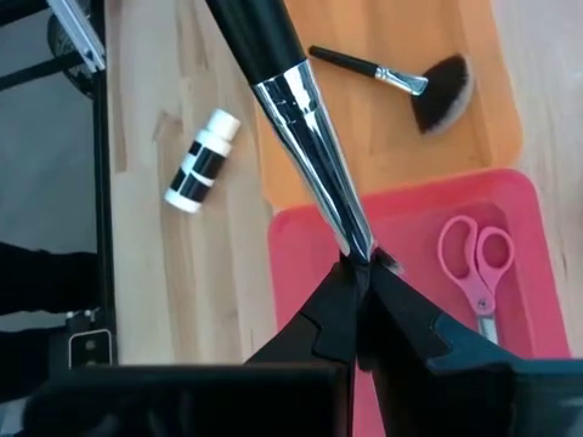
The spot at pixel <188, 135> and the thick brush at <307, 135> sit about 36.3cm from each other.
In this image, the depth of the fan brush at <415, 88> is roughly 32.9cm.
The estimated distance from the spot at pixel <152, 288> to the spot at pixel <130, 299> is 2.9cm.
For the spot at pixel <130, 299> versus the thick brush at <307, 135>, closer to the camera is the thick brush at <307, 135>.
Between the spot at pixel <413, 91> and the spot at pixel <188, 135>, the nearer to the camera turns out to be the spot at pixel <413, 91>.
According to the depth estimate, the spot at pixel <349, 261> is 10.1cm from the camera.
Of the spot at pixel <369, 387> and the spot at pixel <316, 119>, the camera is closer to the spot at pixel <316, 119>.
